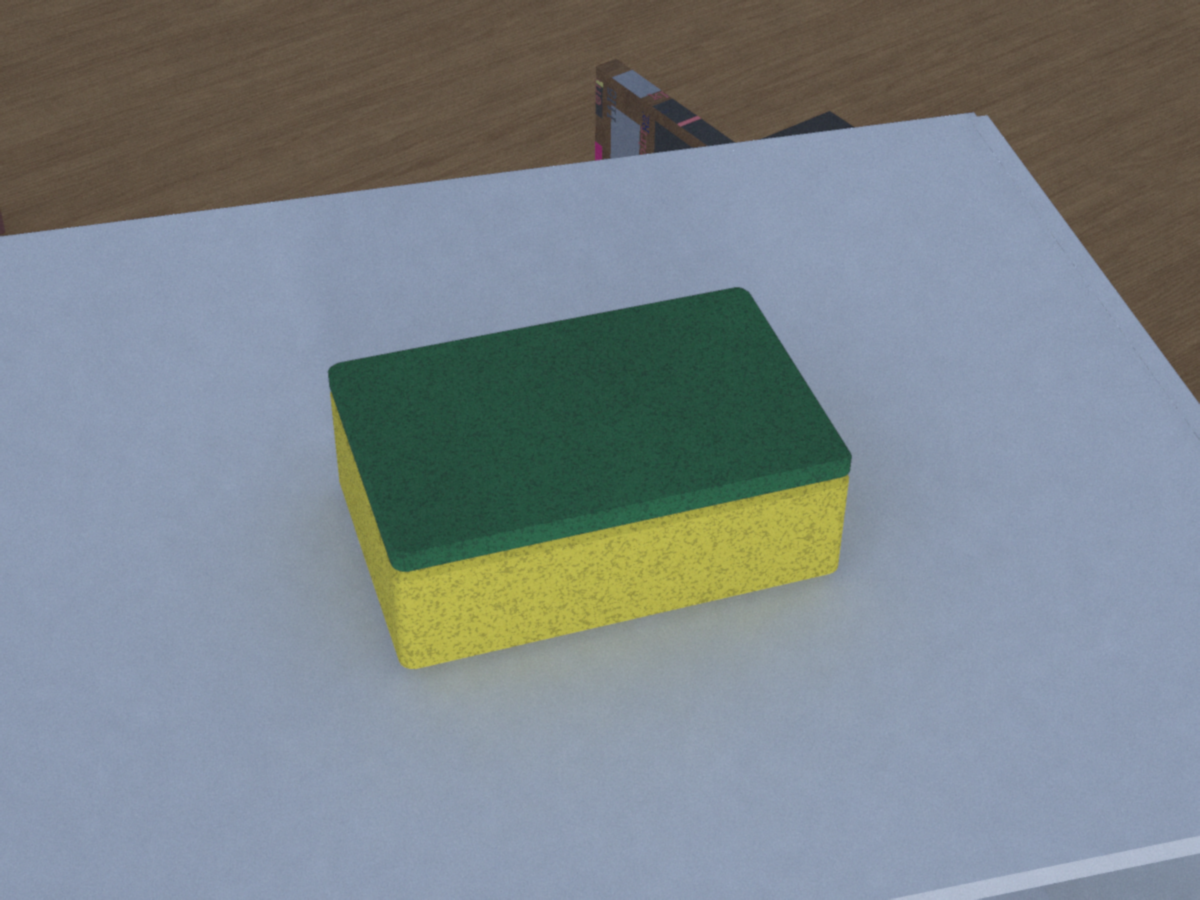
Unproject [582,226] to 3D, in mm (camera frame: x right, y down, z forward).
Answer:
(-5, -69, 609)

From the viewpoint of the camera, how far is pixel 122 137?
3.544 meters

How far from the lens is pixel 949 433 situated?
537 millimetres

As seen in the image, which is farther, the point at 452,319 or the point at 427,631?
the point at 452,319

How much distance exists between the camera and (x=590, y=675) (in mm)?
469

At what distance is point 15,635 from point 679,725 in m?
0.163

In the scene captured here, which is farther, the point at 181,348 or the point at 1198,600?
the point at 181,348

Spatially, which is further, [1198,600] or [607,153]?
[607,153]

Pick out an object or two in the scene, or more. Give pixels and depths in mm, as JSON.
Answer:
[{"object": "sponge", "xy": [584, 473], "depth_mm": 464}]

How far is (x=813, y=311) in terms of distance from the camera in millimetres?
578

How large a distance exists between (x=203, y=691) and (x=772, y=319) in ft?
0.672

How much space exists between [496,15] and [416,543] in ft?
11.675

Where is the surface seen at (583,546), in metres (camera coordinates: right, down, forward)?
(-0.004, 0.023, 0.459)

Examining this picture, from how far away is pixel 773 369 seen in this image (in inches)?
19.45

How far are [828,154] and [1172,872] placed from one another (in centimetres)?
24.9

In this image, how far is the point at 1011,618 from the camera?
48.5cm

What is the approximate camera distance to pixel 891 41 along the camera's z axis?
150.71 inches

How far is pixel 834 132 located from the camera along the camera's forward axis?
2.135 ft
